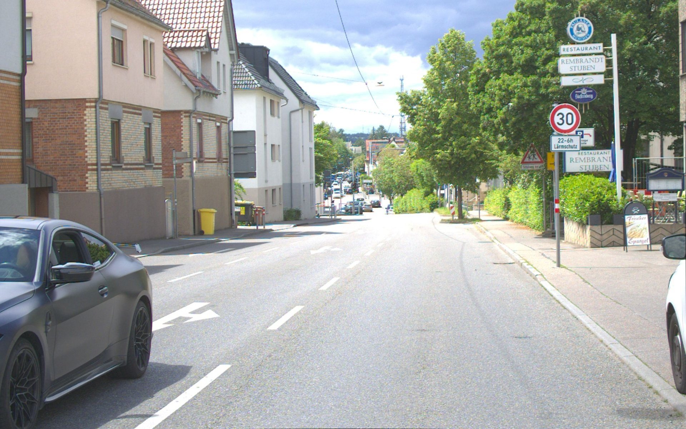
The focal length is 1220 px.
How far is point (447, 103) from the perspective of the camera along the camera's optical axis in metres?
71.7

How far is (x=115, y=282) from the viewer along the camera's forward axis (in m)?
9.99

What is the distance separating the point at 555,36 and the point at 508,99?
2.55 meters

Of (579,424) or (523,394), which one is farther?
(523,394)

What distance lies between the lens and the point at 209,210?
50.9 metres

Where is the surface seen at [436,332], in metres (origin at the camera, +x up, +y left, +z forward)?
(-1.42, -1.12, 14.28)

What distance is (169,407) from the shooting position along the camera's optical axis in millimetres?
9219

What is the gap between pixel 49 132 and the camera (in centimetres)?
3668

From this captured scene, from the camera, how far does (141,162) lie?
40542 mm

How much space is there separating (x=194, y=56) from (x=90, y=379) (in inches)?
1705

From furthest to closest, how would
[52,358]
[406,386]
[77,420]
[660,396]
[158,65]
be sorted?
[158,65] → [406,386] → [660,396] → [77,420] → [52,358]

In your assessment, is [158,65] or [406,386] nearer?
[406,386]

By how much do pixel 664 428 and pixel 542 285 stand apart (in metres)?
12.8

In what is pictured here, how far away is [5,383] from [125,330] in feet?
8.66

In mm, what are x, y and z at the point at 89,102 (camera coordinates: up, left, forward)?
(3208, 7485, 36533)

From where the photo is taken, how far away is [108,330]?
9.49 m

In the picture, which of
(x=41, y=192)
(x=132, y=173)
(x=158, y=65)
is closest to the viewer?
(x=41, y=192)

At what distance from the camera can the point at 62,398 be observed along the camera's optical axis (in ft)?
27.9

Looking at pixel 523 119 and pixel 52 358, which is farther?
pixel 523 119

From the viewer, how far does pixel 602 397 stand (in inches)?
376

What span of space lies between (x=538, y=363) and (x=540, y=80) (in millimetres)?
29200

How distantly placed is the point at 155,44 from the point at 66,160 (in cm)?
757

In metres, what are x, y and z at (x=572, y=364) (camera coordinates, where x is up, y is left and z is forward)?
(-1.44, -2.19, 11.55)
